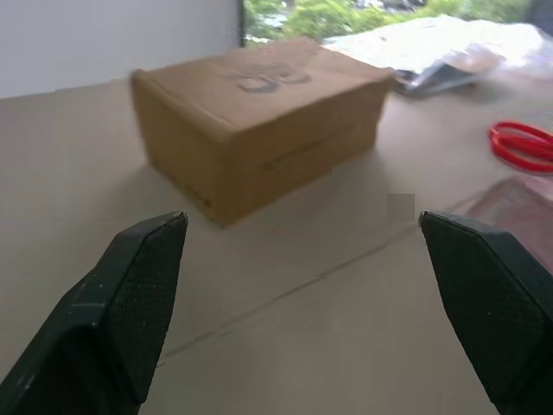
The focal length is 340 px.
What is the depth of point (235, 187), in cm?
25.8
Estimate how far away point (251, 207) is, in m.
0.28
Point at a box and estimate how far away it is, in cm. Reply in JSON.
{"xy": [258, 117], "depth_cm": 24.3}
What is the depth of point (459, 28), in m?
0.61
